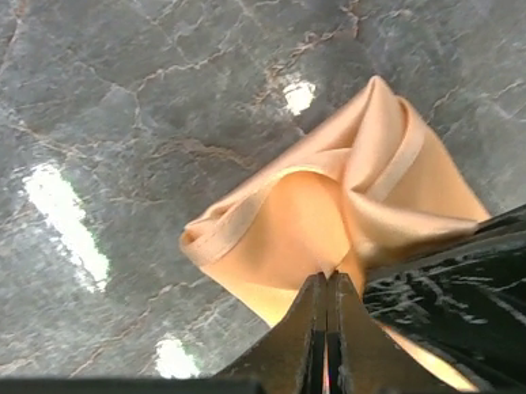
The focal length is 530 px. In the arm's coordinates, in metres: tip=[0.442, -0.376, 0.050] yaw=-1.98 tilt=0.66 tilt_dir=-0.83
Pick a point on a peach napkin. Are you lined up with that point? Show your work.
Peach napkin: at (370, 190)
Where the gripper would land, going straight down: (298, 246)
Gap right in the image ≈ 0.012 m
Gap up in the image ≈ 0.027 m
Image right, in the arm's axes = (cos(yaw), sin(yaw)) = (cos(-1.98), sin(-1.98)) = (-0.398, -0.917)
Image up, in the arm's axes = (-sin(yaw), cos(yaw)) = (0.917, -0.398)
Move = gap right × image right + gap up × image up = 0.012 × (-0.398, -0.917) + 0.027 × (0.917, -0.398) = (0.020, -0.022) m
New position = tip + move = (0.442, -0.376) + (0.020, -0.022) = (0.462, -0.398) m
Distance to move = √(0.020² + (-0.022)²) = 0.030 m
Lined up (within 0.02 m)? 0.030 ≥ 0.02, so no
